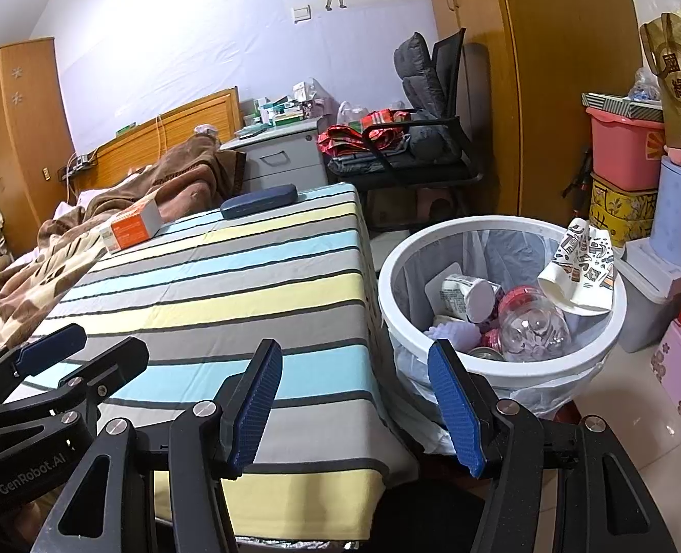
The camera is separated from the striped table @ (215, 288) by 35.8 cm.
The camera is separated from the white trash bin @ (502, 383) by 17.4 cm.
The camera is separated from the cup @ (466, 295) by 30.8 cm.
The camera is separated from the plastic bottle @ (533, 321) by 22.1 cm.
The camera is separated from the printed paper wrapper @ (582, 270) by 23.4 cm.
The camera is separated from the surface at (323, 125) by 119.1 cm.
